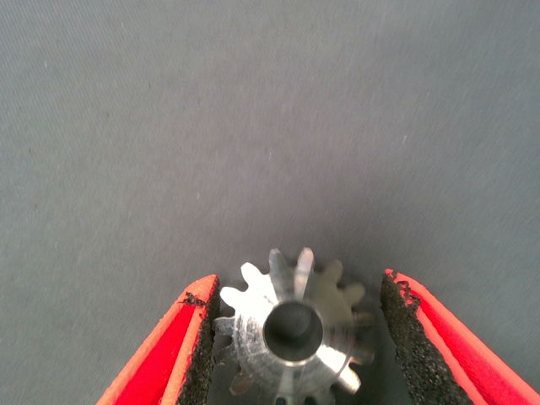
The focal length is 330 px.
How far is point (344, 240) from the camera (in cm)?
11.5
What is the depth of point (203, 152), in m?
0.12
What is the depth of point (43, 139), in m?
0.12
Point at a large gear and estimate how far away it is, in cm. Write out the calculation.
Location: (293, 324)
Edge pixels: (214, 329), (359, 325)
Apparent span = √((359 − 214)² + (329 − 325)²) = 145 px
True span ≈ 3.7 cm
Distance from the camera = focal length × true span / apparent span = 330 × 3.7 / 145 = 8.4 cm
